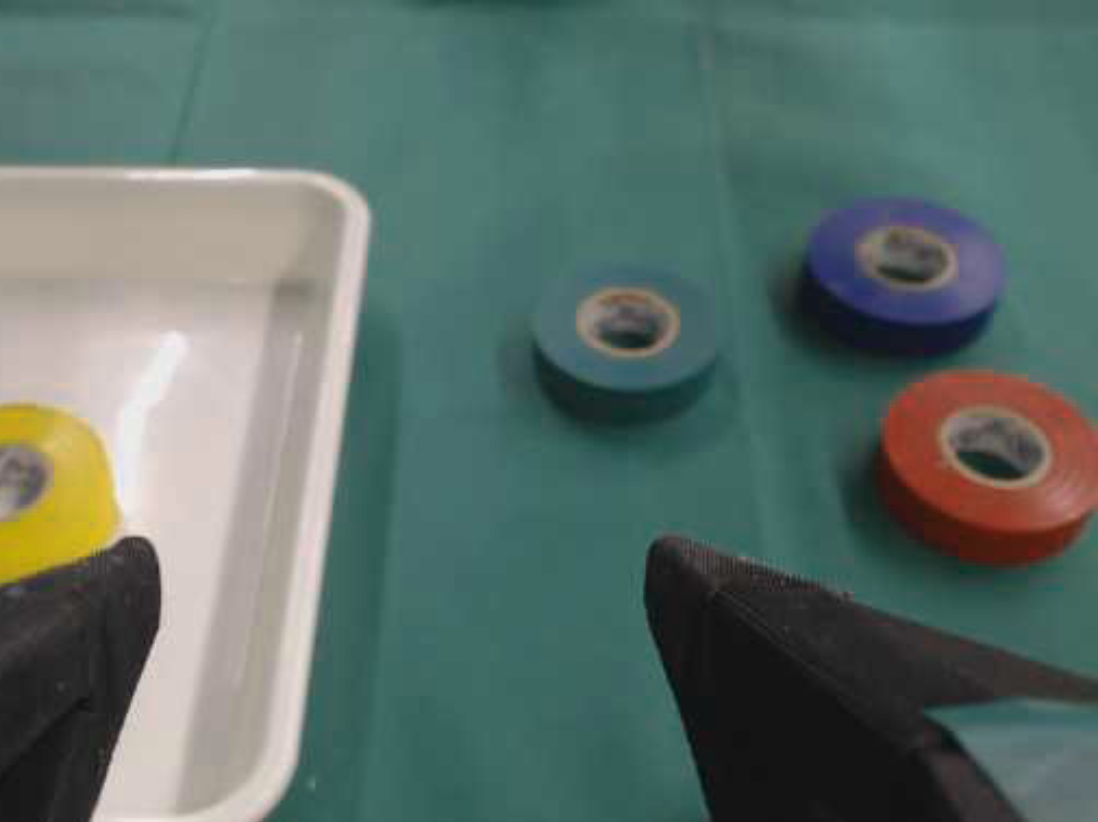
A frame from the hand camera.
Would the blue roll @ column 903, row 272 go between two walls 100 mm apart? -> Yes.
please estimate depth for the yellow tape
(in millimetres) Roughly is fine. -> 480 mm.
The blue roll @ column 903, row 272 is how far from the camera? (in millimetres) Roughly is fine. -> 550 mm.
